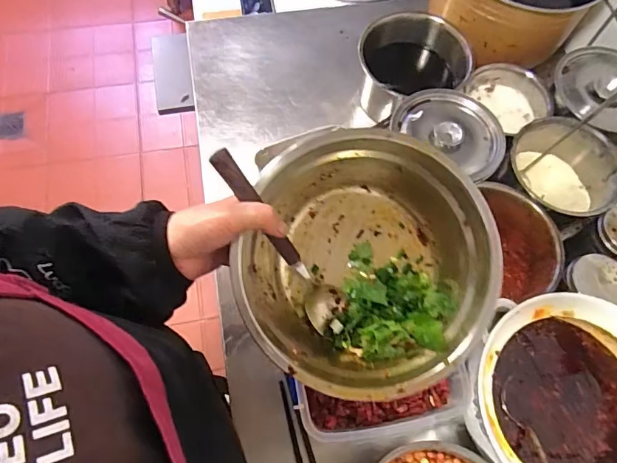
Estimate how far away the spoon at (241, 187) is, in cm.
39.8
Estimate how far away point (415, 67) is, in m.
0.61
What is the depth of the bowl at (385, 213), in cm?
40.2
